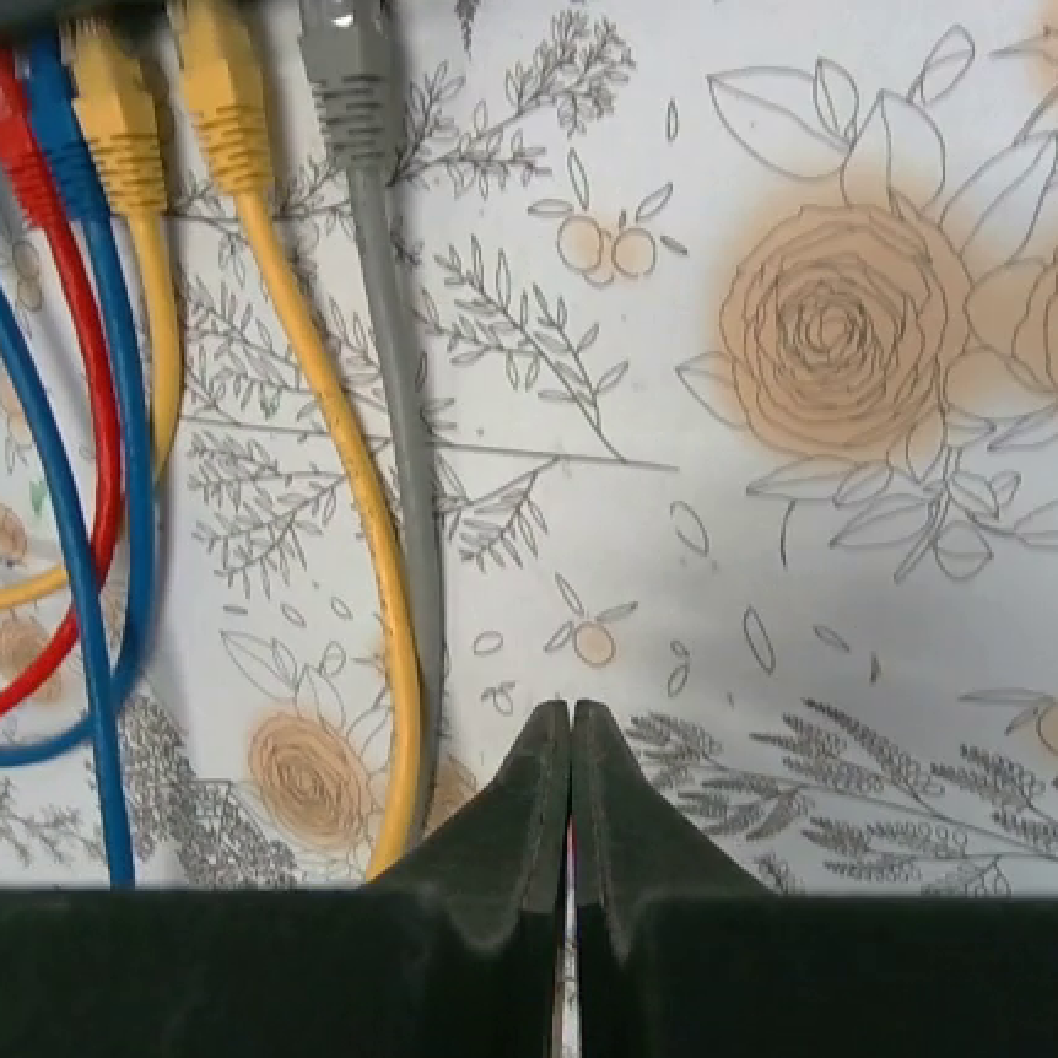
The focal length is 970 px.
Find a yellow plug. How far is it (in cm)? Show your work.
Pixel: (224, 87)
Edges: (184, 103), (264, 90)
Size in pixels = √((264 − 184)² + (103 − 90)²) = 81 px
Actual size ≈ 1.5 cm
Distance from the camera = focal length × actual size ÷ size in pixels = 970 × 1.5 ÷ 81 = 18.0 cm
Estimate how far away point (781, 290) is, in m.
0.159
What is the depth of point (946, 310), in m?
0.149
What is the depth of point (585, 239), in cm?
17.0
